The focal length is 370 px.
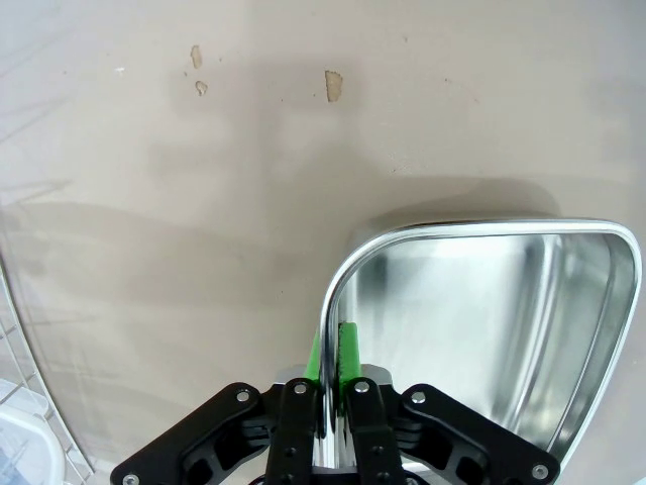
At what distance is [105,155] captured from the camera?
146mm

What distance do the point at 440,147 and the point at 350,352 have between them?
0.293 ft

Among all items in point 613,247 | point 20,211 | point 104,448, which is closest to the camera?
point 613,247

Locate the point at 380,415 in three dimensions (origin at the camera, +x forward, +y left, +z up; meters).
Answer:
(0.090, -0.015, -0.046)

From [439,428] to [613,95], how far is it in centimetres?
17.4

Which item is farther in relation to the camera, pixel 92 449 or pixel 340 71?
pixel 92 449

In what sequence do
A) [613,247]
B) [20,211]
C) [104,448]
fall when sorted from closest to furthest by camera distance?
[613,247] < [20,211] < [104,448]

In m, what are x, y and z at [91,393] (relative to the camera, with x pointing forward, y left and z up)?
(0.191, 0.152, -0.098)

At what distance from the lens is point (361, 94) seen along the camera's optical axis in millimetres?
138

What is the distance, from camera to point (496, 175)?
0.480 feet

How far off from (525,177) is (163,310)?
0.184 m

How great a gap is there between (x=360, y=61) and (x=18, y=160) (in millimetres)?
184

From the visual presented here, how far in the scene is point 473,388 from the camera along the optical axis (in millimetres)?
179

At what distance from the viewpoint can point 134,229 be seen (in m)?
0.157

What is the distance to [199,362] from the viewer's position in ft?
0.585

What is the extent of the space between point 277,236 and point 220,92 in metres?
0.066

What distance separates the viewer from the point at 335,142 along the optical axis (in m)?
0.144

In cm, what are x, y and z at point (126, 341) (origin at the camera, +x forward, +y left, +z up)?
(17.6, 10.8, -5.4)

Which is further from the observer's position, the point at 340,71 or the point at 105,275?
the point at 105,275

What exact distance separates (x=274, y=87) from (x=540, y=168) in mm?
122

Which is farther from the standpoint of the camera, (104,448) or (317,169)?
(104,448)

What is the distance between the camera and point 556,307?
16.4 cm

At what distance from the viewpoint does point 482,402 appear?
18.2 centimetres
